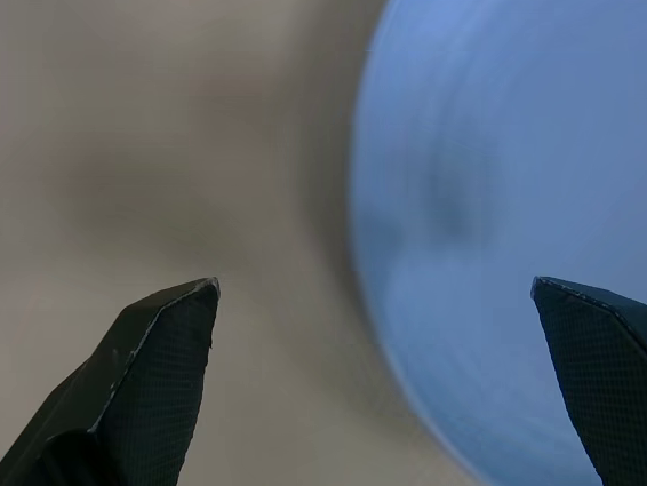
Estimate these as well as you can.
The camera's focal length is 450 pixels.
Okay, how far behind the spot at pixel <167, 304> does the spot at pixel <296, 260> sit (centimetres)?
Roughly 4.6 cm.
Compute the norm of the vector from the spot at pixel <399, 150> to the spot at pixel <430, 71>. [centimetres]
My estimate is 2.3 cm.
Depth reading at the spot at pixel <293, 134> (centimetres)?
About 12.4 cm from the camera.
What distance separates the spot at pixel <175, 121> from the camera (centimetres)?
It's roughly 12.3 cm from the lens.
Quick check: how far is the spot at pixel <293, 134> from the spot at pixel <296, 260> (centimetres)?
They're about 3.4 cm apart.
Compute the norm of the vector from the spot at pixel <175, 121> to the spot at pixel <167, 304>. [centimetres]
Approximately 6.4 cm.
